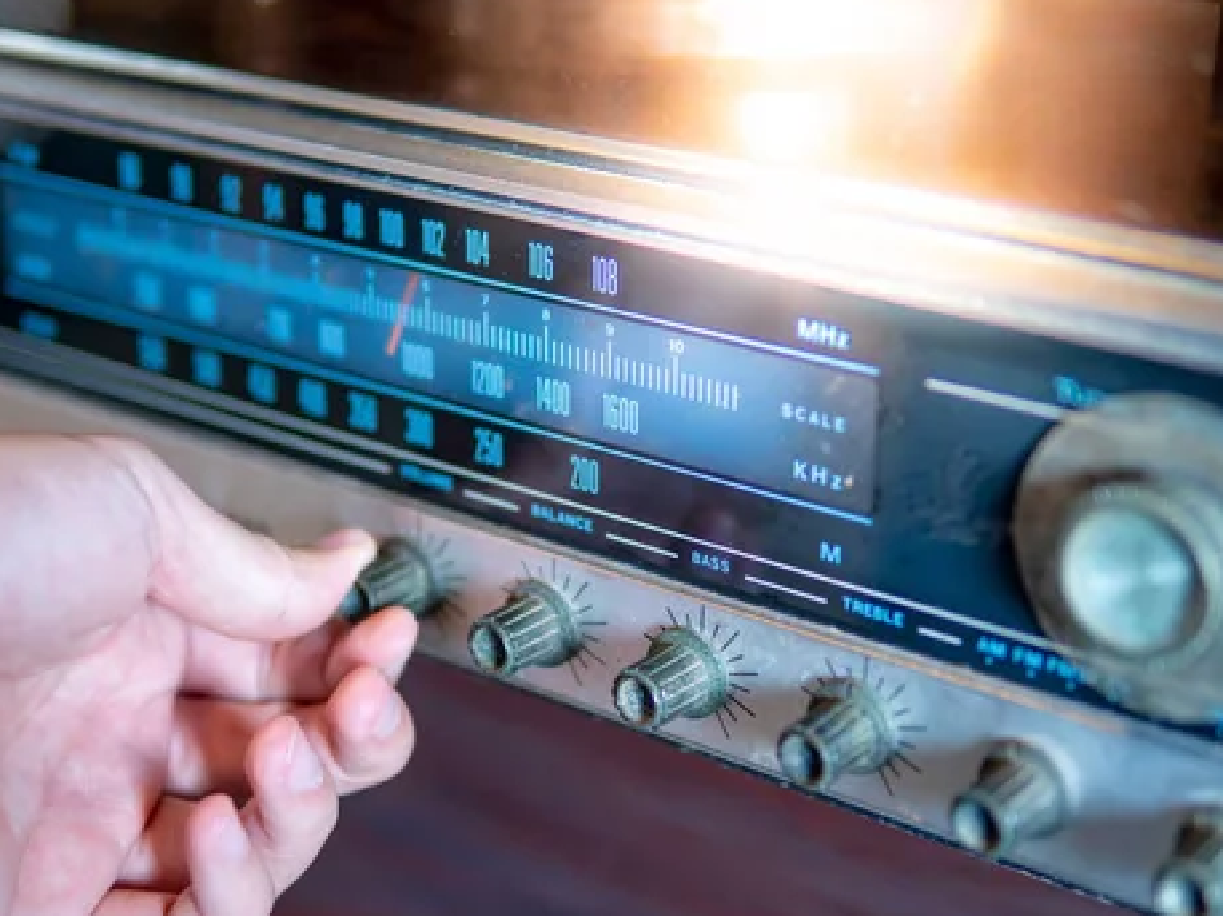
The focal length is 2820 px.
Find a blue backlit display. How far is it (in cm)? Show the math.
Location: (444, 340)
Edge pixels: (12, 228), (869, 452)
Size in the image = sqrt((869 - 12)^2 + (452 - 228)^2) = 886 px
Actual size: about 15.6 cm
Depth = focal length * actual size / size in the image = 2820 * 15.6 / 886 = 49.7 cm
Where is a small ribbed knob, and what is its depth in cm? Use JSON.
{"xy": [1210, 869], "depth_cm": 42.0}
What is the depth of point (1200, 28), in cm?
52.2
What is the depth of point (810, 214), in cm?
44.4
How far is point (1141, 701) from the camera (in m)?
0.431
